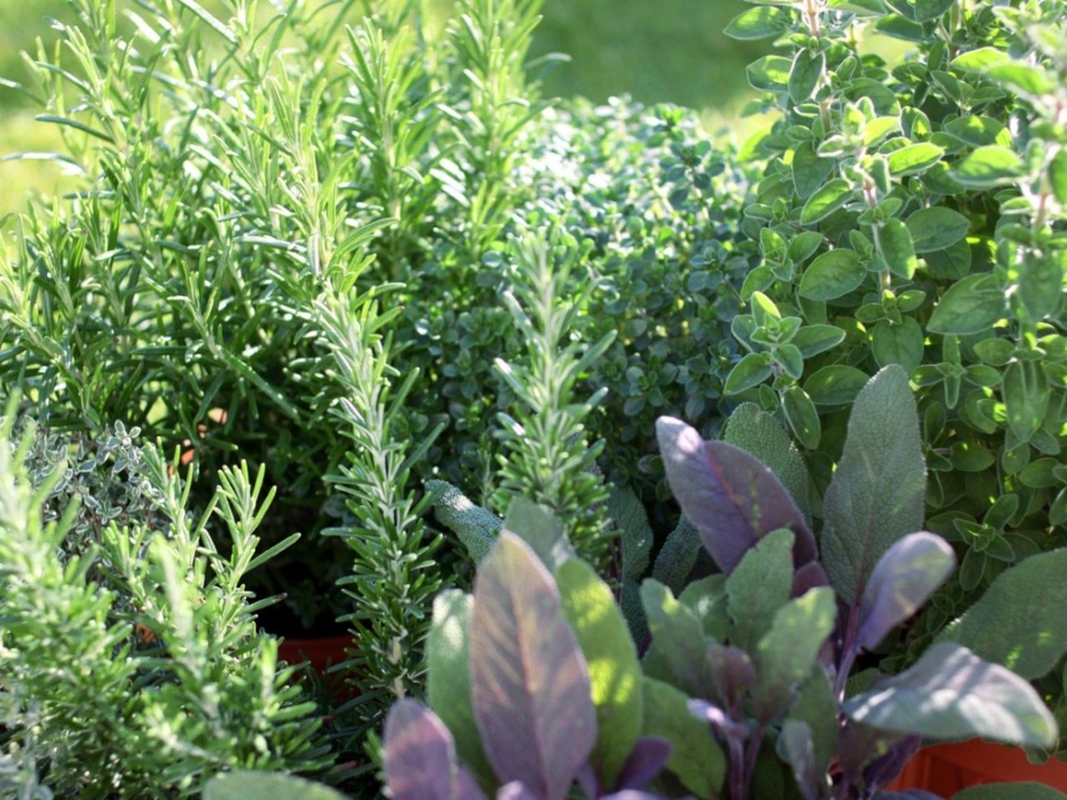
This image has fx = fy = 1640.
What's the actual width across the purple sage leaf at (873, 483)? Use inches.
Roughly 1.1 in
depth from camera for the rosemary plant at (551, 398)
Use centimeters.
Roughly 47.2 cm
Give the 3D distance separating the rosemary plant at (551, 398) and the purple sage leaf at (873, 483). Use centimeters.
Roughly 11.2 cm
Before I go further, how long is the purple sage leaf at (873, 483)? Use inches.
Roughly 3.0 in
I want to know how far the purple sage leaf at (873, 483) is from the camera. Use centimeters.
Roughly 51.3 cm
